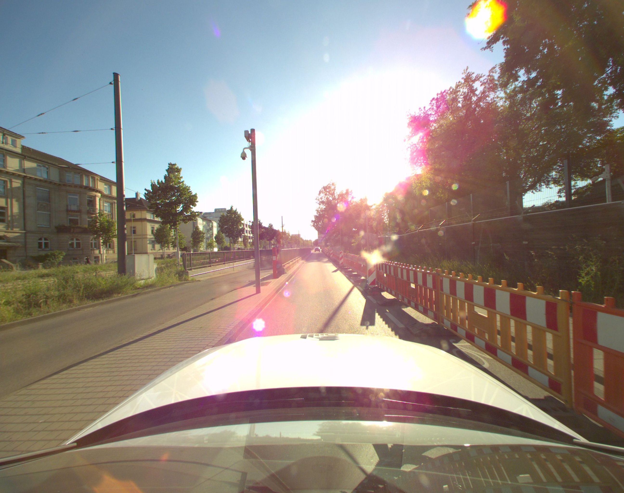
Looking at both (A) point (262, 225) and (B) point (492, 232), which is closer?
(B) point (492, 232)

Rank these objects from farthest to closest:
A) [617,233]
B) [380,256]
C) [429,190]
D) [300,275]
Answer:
[429,190]
[380,256]
[300,275]
[617,233]

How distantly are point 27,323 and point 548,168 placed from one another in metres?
16.4

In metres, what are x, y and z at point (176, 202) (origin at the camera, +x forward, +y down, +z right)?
(14.13, -2.53, -8.46)

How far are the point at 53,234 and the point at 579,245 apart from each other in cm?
5748

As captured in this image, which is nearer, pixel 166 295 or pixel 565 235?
pixel 565 235

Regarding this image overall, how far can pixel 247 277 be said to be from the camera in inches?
563

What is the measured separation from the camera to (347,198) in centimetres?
6904

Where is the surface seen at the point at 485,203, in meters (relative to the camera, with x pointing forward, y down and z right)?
(29.97, -5.25, 21.68)

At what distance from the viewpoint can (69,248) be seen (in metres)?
38.7

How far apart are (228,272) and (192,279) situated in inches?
197

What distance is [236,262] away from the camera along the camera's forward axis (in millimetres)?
20884

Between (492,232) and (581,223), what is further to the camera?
(492,232)

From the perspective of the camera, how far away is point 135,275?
338 inches

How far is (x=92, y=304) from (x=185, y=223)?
8772 millimetres

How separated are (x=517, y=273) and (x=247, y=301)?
8.27 metres

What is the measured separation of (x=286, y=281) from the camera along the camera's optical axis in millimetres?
10324

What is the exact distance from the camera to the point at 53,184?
37.5 meters

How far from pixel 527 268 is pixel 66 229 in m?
56.8

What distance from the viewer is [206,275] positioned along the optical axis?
1486 centimetres

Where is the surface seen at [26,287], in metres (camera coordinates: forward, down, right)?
(6.90, 1.24, -8.56)

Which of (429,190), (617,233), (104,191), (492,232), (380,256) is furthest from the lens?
(104,191)

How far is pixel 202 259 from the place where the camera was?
14902mm
